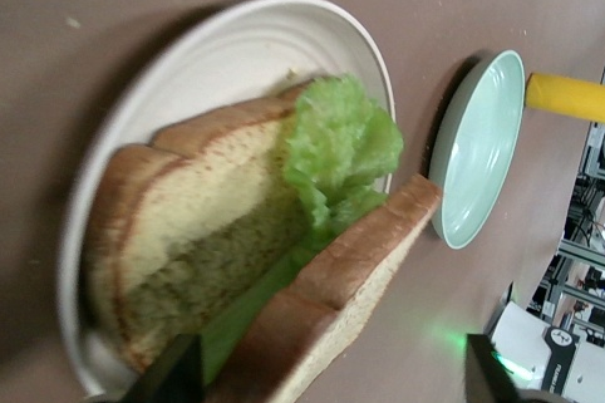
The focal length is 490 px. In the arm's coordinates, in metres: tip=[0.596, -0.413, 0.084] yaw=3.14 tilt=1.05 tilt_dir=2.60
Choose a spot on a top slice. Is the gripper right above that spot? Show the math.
Top slice: pixel (324, 342)
Spot straight below the gripper: (193, 267)
Error right in the picture ≈ -0.003 m
Error up in the picture ≈ 0.004 m
Picture right, in the arm's axes = (cos(yaw), sin(yaw)) = (cos(3.14), sin(3.14)) = (-1.000, 0.002)
Picture up, in the arm's axes = (-sin(yaw), cos(yaw)) = (-0.002, -1.000)
Move = error right × picture right + error up × picture up = -0.003 × (-1.000, 0.002) + 0.004 × (-0.002, -1.000) = (0.003, -0.004) m
New position = tip + move = (0.596, -0.413) + (0.003, -0.004) = (0.599, -0.417) m
Distance to move = √(0.003² + (-0.004)²) = 0.005 m
Lined up (within 0.02 m)? 0.005 < 0.02, so yes
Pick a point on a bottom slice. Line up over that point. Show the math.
Bottom slice: pixel (193, 232)
Spot straight below the gripper: (193, 267)
Error right in the picture ≈ 0.004 m
Error up in the picture ≈ 0.015 m
Picture right, in the arm's axes = (cos(yaw), sin(yaw)) = (cos(3.14), sin(3.14)) = (-1.000, 0.002)
Picture up, in the arm's axes = (-sin(yaw), cos(yaw)) = (-0.002, -1.000)
Move = error right × picture right + error up × picture up = 0.004 × (-1.000, 0.002) + 0.015 × (-0.002, -1.000) = (-0.004, -0.015) m
New position = tip + move = (0.596, -0.413) + (-0.004, -0.015) = (0.592, -0.428) m
Distance to move = √((-0.004)² + (-0.015)²) = 0.016 m
Already lined up (within 0.02 m)? 0.016 < 0.02, so yes
